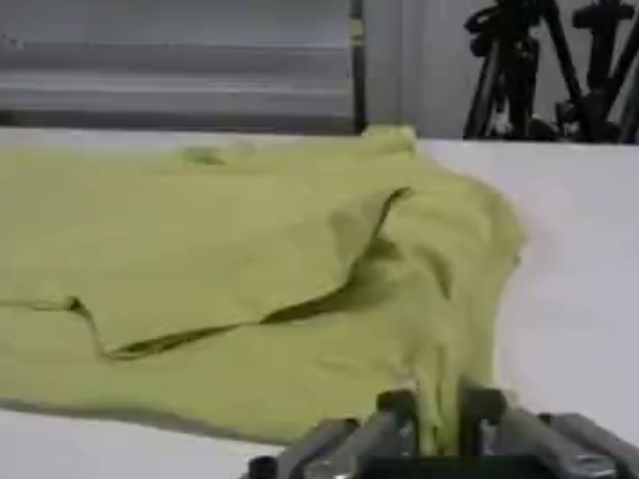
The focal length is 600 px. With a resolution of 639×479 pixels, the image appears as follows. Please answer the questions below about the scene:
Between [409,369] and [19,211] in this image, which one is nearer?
[409,369]

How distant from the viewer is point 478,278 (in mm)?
295

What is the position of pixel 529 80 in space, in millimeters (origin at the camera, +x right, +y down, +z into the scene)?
(333, -254, 932)

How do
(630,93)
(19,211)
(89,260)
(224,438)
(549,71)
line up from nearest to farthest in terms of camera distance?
(224,438), (89,260), (19,211), (630,93), (549,71)

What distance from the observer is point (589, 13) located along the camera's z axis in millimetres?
946

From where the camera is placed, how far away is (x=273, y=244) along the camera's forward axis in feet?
1.085

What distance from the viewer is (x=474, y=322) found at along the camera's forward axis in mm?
263

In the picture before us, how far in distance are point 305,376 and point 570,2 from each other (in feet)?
4.434

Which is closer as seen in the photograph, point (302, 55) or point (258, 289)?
point (258, 289)

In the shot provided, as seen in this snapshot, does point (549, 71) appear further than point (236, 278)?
Yes

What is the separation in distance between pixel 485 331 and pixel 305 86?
845 millimetres

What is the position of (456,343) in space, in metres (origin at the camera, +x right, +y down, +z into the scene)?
(0.057, 0.044, 0.245)

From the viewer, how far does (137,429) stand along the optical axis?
9.08 inches

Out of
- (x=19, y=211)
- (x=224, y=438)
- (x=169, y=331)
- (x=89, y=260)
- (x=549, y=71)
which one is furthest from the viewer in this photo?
(x=549, y=71)

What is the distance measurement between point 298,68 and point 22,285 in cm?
94.3

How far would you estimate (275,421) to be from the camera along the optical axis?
0.733 feet

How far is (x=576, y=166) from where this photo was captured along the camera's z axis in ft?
1.489

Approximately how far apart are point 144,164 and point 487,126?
0.692 m

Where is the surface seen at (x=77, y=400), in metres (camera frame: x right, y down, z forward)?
(-0.091, 0.062, 0.246)

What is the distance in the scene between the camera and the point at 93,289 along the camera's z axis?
0.318 metres

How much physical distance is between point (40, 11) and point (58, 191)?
1179 mm

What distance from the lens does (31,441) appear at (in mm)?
231

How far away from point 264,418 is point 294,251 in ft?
0.358
